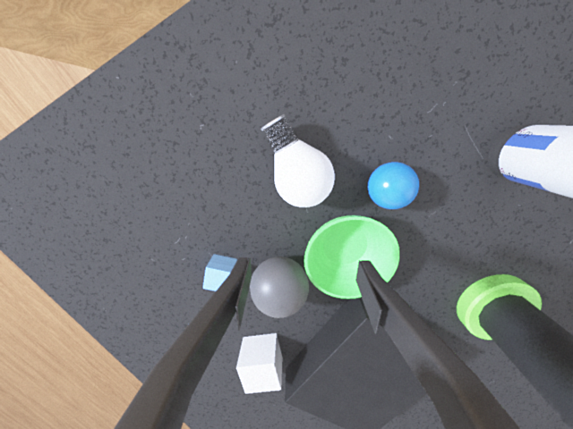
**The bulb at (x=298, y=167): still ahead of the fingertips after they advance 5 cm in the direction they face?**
yes

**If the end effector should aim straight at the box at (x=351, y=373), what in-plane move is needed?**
right: 6.8 cm, down: 21.3 cm

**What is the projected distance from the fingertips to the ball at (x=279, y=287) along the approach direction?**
7.5 cm

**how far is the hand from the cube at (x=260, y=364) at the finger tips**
22.6 cm

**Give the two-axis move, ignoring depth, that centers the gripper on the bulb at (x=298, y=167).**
left: 0.2 cm, up: 4.1 cm

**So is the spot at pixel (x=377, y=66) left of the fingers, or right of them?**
right

